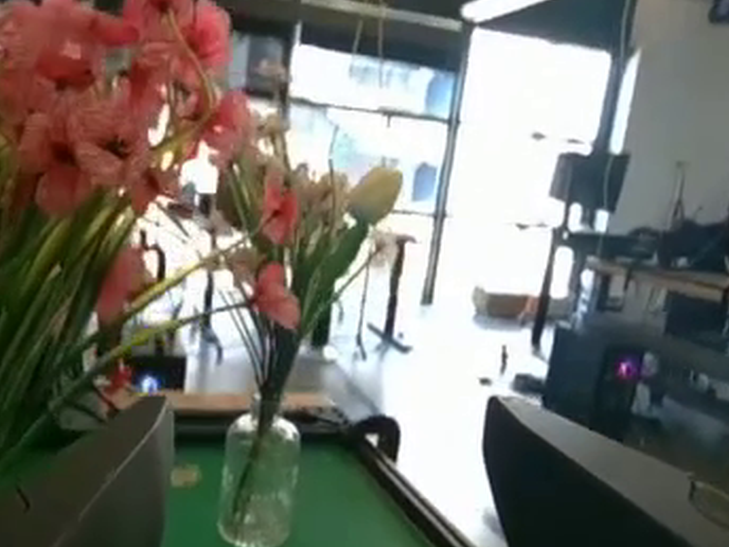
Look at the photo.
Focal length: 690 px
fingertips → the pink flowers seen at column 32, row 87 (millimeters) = 171
